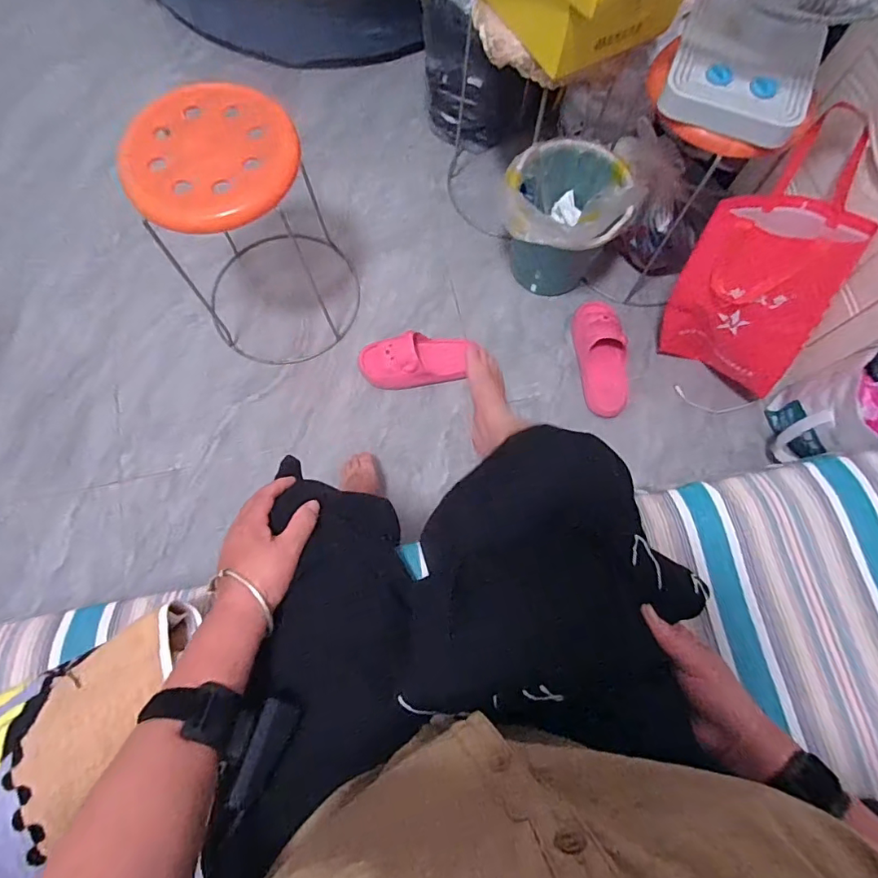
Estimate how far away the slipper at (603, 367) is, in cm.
109.5
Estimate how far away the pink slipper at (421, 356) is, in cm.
109.0
